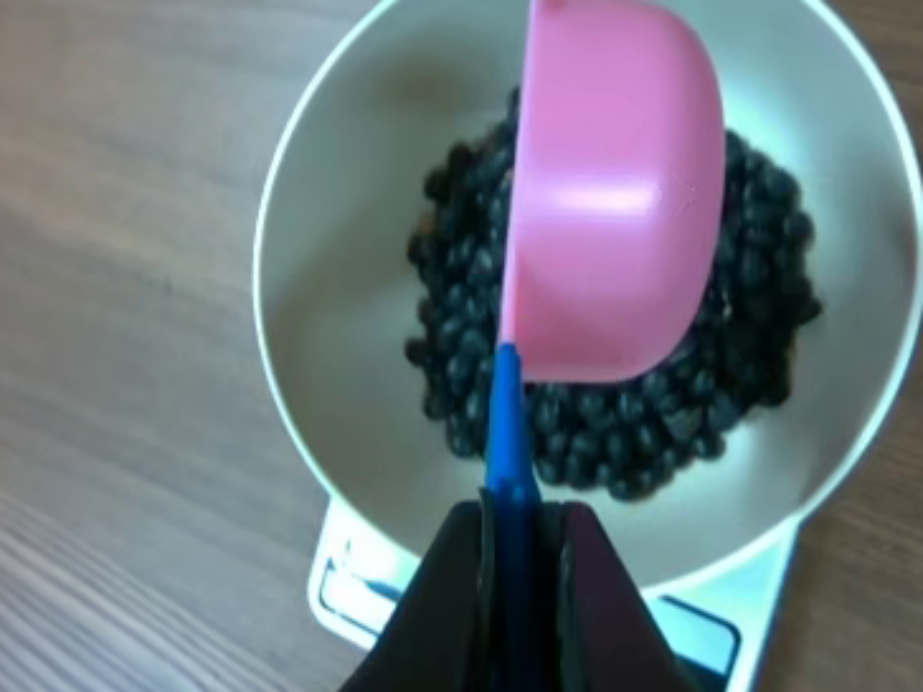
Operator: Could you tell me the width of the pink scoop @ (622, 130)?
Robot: 3.5 cm
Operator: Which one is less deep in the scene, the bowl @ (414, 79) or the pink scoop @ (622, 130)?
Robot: The pink scoop
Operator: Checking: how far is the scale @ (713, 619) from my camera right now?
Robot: 24.5 cm
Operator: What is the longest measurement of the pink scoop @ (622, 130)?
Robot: 6.4 cm
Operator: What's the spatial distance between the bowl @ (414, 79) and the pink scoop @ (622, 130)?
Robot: 13.5 cm
